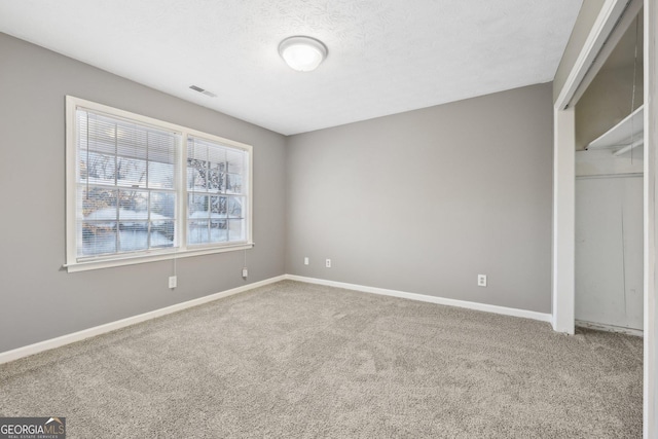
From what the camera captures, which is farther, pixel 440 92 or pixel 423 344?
pixel 440 92

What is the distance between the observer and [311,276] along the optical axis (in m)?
4.79

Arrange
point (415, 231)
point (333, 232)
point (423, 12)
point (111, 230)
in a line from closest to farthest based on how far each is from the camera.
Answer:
1. point (423, 12)
2. point (111, 230)
3. point (415, 231)
4. point (333, 232)

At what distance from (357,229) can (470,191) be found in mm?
1639

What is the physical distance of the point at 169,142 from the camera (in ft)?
10.9

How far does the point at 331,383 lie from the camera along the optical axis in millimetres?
1938

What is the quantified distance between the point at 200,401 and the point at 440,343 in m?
1.96

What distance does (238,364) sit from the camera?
7.21 feet

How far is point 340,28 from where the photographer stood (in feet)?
7.09

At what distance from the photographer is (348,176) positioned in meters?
4.40

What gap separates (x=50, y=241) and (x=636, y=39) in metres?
5.18

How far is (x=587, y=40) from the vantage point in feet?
5.78

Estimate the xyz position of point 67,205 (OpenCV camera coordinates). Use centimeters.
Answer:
(-232, -13, 252)

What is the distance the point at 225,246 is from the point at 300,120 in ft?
7.01

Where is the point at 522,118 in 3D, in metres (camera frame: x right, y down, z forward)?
(2.16, -1.12, 3.16)

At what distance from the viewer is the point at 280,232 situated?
16.3ft

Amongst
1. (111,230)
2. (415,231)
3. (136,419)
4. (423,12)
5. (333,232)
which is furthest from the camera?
(333,232)

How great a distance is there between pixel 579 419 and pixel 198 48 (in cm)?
370

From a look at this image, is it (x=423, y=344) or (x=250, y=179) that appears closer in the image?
(x=423, y=344)

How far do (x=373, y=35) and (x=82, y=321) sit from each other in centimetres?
357

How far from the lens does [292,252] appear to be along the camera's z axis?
16.4ft

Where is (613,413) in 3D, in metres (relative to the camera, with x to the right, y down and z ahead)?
(1.63, 1.12, 1.63)

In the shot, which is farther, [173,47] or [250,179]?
[250,179]
